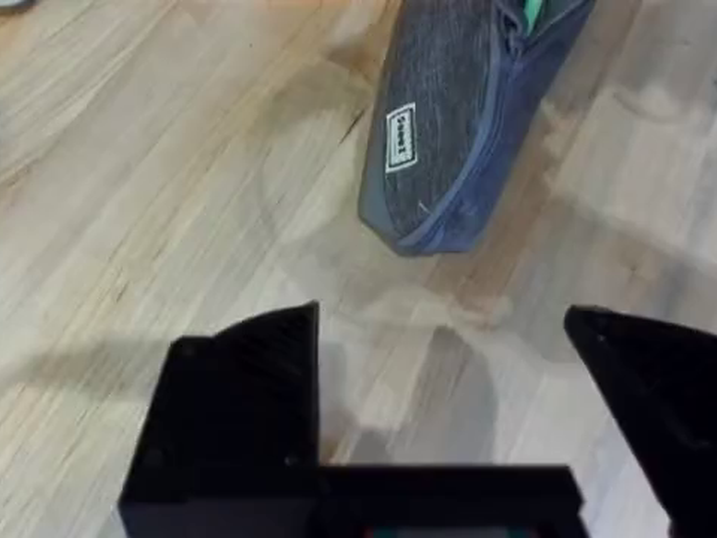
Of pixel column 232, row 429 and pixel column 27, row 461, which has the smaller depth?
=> pixel column 232, row 429
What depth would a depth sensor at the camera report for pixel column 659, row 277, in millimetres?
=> 384 mm
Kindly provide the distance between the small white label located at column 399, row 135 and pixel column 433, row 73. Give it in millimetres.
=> 37 mm
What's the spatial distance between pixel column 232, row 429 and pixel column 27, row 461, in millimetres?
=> 194 mm
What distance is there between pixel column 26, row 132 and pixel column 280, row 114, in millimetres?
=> 148 mm
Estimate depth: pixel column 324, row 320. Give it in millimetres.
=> 317 mm
